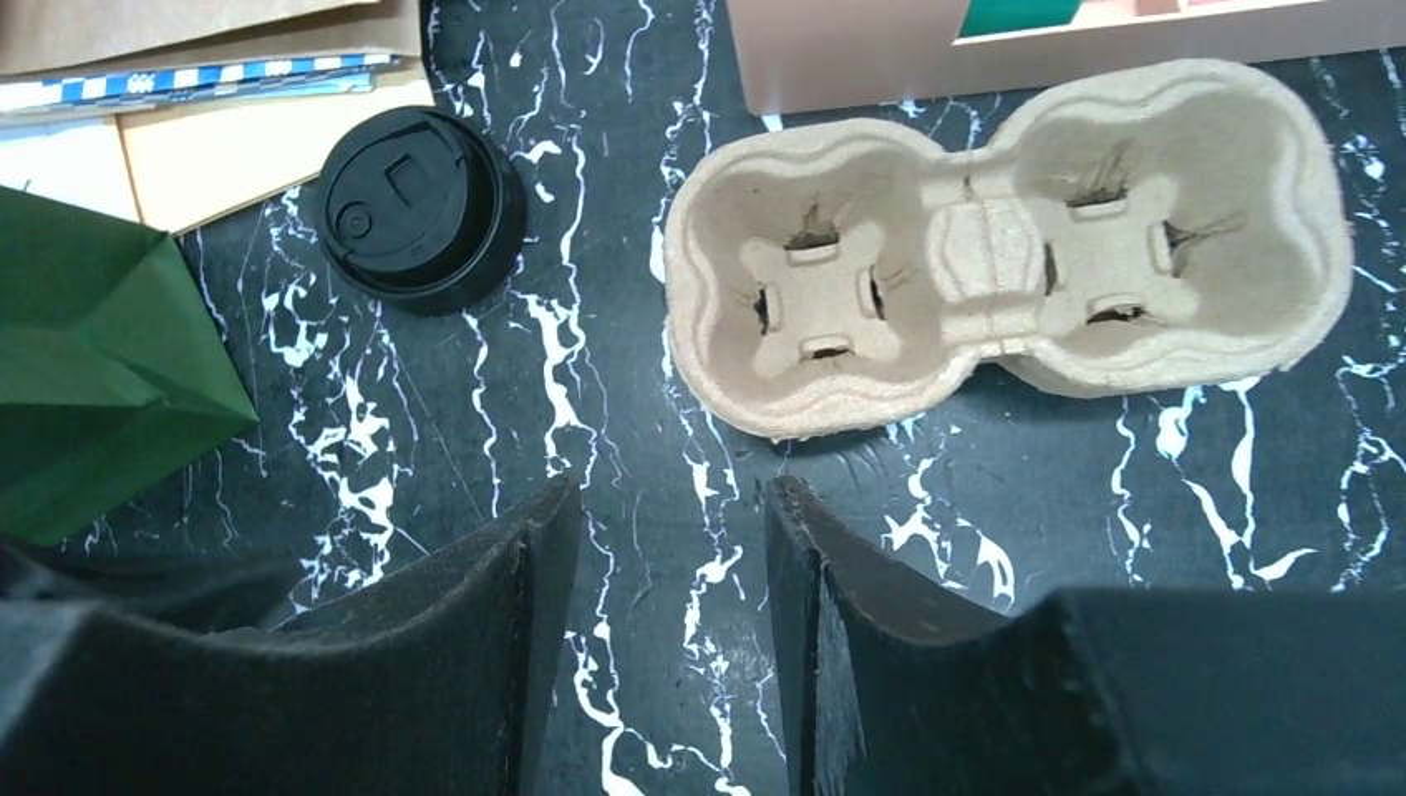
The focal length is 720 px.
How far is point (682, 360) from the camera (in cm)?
24.6
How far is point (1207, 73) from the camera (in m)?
0.231
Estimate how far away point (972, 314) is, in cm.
24.3
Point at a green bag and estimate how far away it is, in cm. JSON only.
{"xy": [125, 397], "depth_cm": 27.9}
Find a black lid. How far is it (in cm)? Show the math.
Position in the image: (421, 208)
Edges: (325, 162), (515, 257)
Apparent size = √((515 − 325)² + (257 − 162)²) = 212 px
Physical size ≈ 8.8 cm
Distance = focal length × physical size / apparent size = 720 × 8.8 / 212 = 29.9 cm
